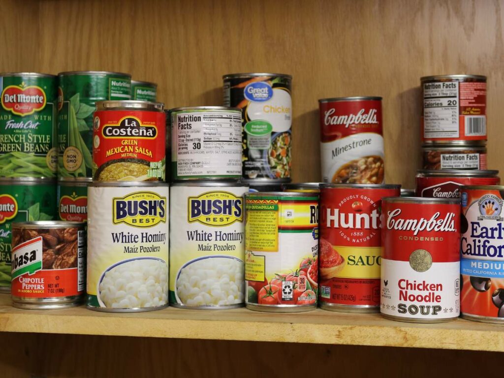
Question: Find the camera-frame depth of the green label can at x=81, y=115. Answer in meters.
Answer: 0.927 m

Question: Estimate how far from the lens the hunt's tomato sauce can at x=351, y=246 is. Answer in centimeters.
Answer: 86.1 cm

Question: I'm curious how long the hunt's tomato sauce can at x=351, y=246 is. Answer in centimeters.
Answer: 11.4 cm

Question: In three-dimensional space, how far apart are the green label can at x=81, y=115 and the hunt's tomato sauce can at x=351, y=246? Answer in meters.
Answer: 0.292 m

